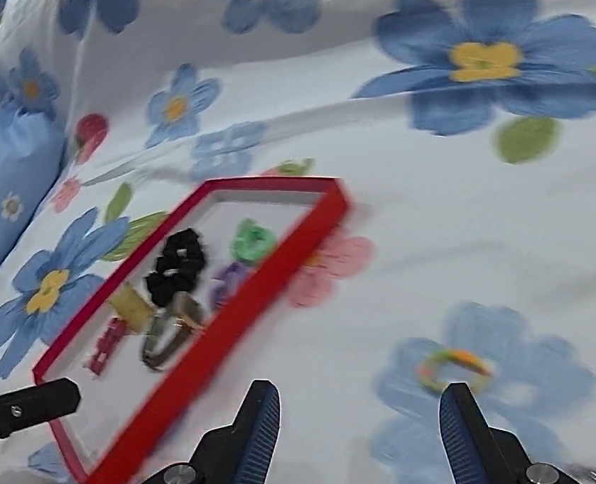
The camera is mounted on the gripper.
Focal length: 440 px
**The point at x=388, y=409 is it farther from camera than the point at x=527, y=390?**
yes

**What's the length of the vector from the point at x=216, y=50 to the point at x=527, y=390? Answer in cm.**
57.3 cm

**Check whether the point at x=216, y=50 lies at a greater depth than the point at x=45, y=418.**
yes

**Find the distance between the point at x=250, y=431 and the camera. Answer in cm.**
9.2 cm

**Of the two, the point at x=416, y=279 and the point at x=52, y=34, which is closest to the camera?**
the point at x=416, y=279

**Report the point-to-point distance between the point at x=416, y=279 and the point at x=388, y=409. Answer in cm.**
8.7 cm

